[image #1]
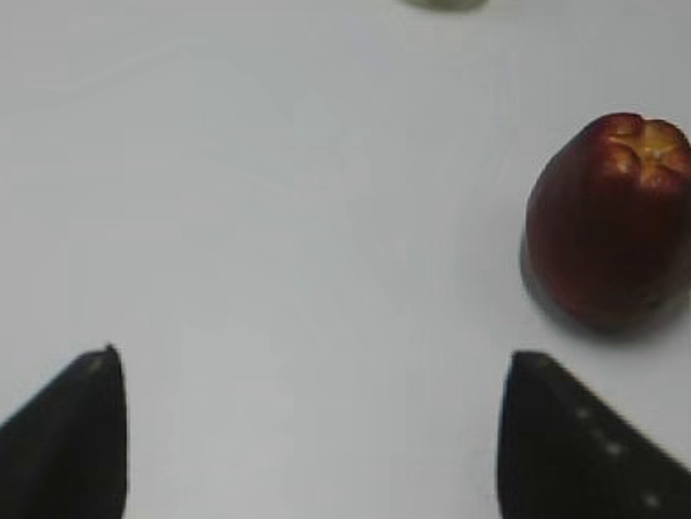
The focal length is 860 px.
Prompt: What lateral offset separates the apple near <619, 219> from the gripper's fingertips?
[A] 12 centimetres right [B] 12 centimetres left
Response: A

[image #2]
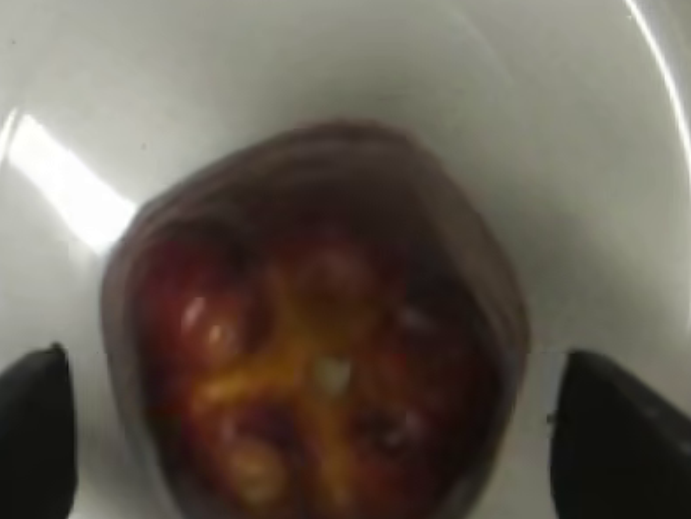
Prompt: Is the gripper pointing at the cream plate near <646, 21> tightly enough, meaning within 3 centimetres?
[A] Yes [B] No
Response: B

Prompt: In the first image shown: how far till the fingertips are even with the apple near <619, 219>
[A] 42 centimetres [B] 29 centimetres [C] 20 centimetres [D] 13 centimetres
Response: C

